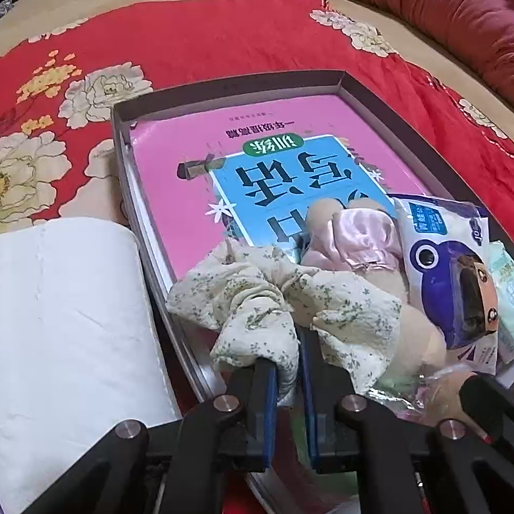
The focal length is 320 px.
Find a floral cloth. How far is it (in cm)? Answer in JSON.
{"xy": [247, 293], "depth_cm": 11.9}
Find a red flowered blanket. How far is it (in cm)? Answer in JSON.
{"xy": [29, 171], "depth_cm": 19.7}
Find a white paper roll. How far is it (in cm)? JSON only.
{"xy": [66, 358], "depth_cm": 7.7}
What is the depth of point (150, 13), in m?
0.365
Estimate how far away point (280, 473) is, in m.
0.121
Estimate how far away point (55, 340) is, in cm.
7.8
